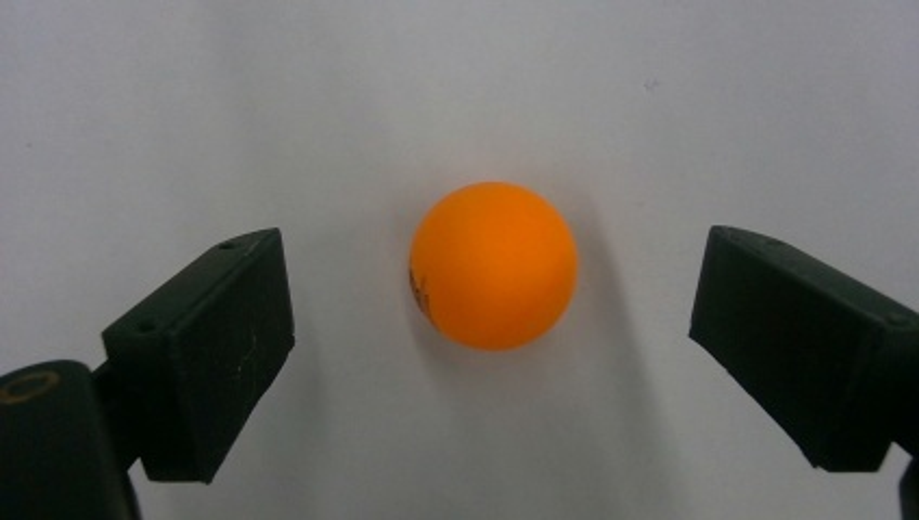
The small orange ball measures 37 millimetres across.
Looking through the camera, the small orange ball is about 98 millimetres away.
